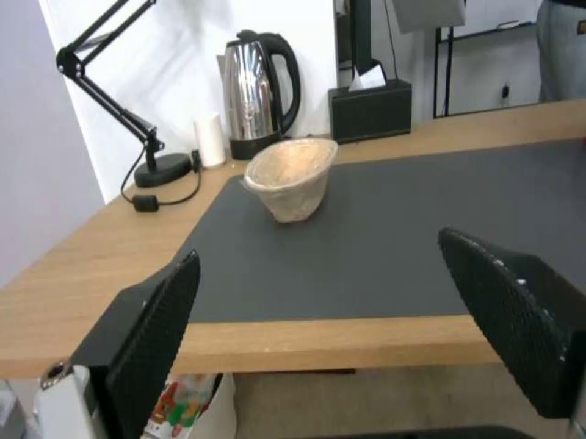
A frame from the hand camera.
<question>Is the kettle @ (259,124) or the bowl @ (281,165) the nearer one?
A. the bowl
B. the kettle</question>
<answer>A</answer>
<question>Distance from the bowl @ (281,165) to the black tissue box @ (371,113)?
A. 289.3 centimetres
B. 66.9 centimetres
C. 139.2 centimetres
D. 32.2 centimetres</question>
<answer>D</answer>
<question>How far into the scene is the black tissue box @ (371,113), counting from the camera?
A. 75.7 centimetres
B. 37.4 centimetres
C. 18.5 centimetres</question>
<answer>A</answer>
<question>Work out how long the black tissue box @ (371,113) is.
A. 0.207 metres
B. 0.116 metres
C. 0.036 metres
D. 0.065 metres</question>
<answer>A</answer>
